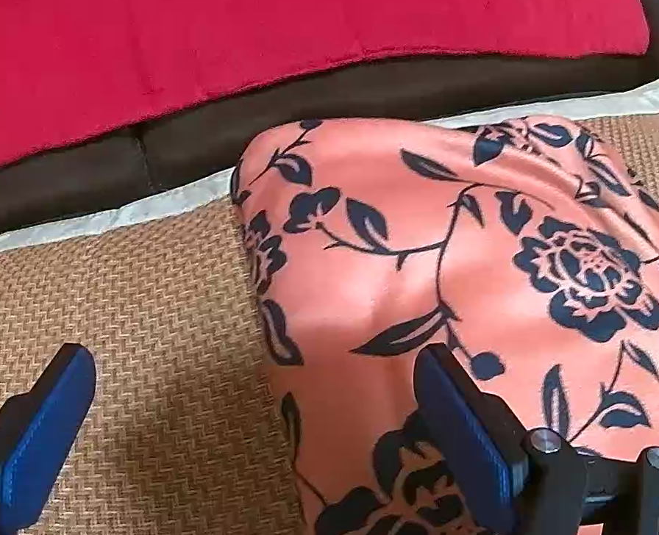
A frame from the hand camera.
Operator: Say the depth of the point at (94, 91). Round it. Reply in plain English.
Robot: Looks like 37cm.
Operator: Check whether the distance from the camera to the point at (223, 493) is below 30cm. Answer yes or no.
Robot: Yes.
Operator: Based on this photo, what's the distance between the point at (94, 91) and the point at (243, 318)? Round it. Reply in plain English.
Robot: Straight line: 27cm.
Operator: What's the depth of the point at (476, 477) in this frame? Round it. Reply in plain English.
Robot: That's 8cm.
